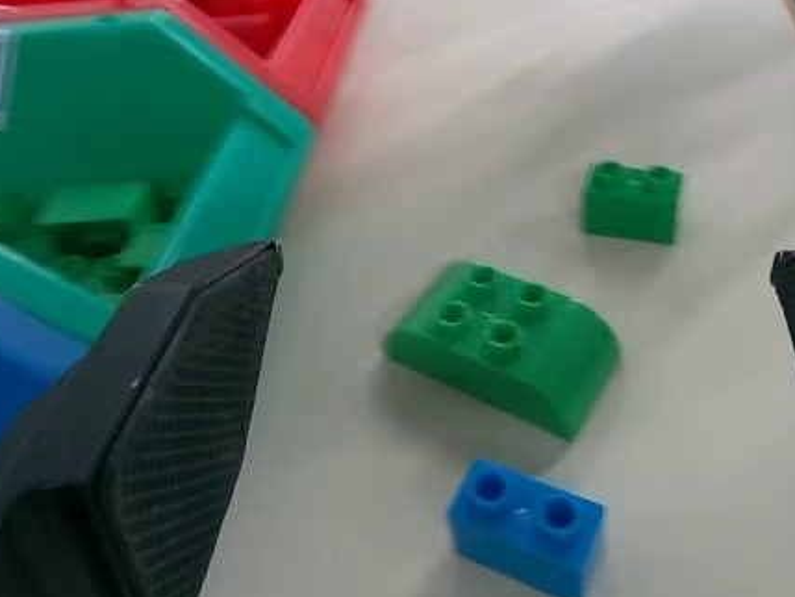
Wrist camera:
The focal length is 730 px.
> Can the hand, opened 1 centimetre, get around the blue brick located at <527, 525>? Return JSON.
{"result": false}
